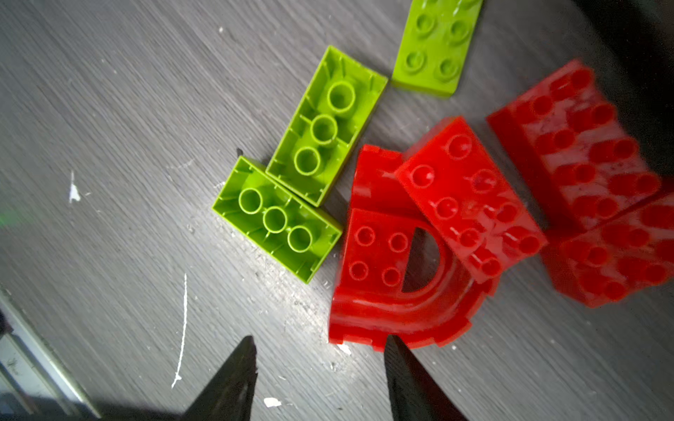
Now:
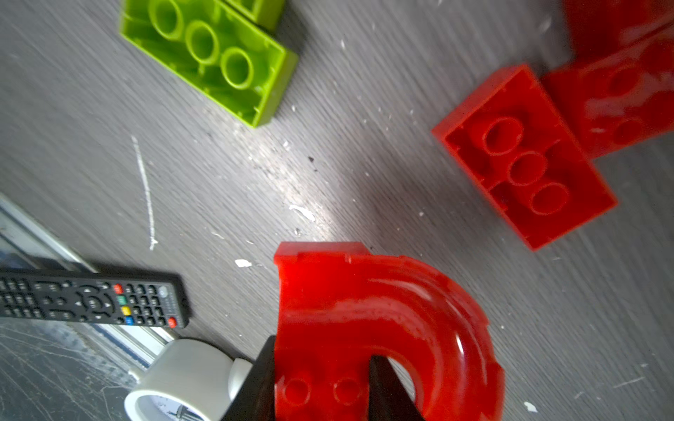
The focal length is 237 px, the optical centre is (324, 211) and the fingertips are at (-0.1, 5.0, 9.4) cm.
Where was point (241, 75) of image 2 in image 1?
[301, 244]
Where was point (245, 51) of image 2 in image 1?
[308, 229]
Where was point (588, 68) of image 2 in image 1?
[569, 240]
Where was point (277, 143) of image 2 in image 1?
[318, 282]
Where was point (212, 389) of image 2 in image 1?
out of view
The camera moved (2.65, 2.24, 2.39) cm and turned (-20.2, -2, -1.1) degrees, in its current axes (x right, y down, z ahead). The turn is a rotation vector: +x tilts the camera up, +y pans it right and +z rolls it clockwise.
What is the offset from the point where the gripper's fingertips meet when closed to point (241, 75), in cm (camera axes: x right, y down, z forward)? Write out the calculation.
Match in image 1: (301, 244)
Lens distortion: small, but non-square pixels can throw off triangulation
Depth ≈ 10.0 cm
Right of the camera ≈ -3.5 cm
Down from the camera ≈ -5.4 cm
Offset = (right, down, depth) - fingertips = (-3.5, -5.4, 10.0) - (-0.1, 5.0, 9.4) = (-3.4, -10.4, 0.6) cm
Would the fingertips close on that exact spot? no
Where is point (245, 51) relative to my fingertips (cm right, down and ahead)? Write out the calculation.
Match in image 1: (308, 229)
Lens distortion: small, but non-square pixels can throw off triangulation
Depth ≈ 9.4 cm
Right of the camera ≈ -3.1 cm
Down from the camera ≈ -6.0 cm
Offset = (right, down, depth) - fingertips = (-3.1, -6.0, 9.4) - (-0.1, 5.0, 9.4) = (-3.0, -11.0, 0.0) cm
Would the fingertips close on that exact spot? no
